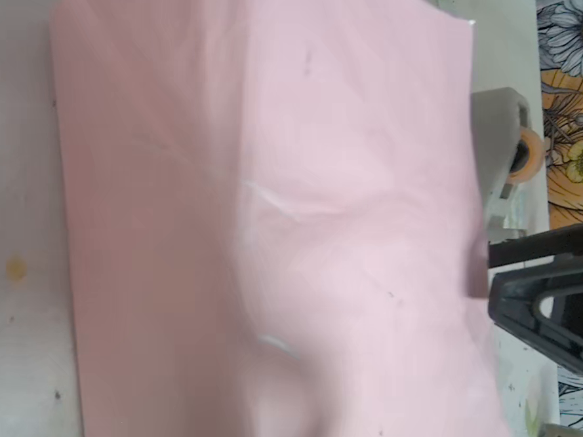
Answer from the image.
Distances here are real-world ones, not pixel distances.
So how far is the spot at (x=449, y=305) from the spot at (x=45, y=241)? ~13.6 cm
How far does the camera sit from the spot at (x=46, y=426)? Depth: 12.5 cm.
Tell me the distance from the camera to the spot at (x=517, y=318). Roughly 15.7 cm.
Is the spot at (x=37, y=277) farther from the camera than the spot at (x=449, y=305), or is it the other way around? It would be the spot at (x=449, y=305).
